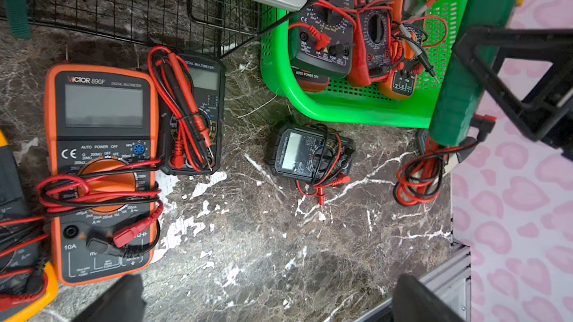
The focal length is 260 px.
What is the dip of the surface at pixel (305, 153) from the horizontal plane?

16°

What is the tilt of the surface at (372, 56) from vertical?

88°

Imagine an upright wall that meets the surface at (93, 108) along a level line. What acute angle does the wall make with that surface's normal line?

1°

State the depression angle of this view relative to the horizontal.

54°

